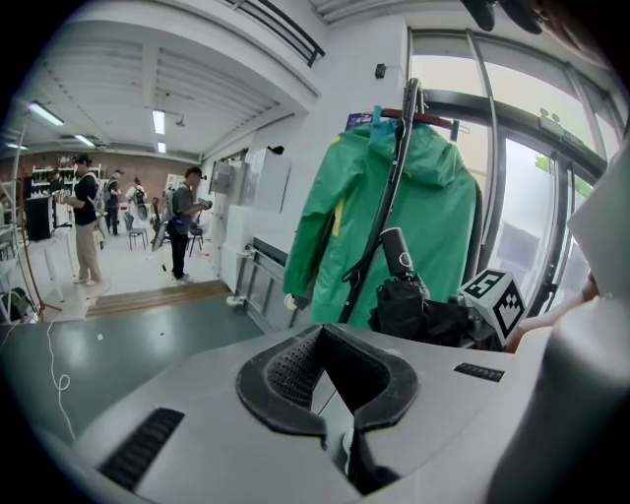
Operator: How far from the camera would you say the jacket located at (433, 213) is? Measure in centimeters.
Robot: 32.1cm.
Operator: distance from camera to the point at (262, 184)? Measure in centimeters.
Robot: 153.4cm.
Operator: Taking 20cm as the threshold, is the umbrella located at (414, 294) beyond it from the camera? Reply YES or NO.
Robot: NO.
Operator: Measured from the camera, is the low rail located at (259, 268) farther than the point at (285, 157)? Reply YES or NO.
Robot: NO.
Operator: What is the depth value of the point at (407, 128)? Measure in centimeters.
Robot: 22.0cm.
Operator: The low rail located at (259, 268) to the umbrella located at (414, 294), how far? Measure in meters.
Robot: 1.371m.
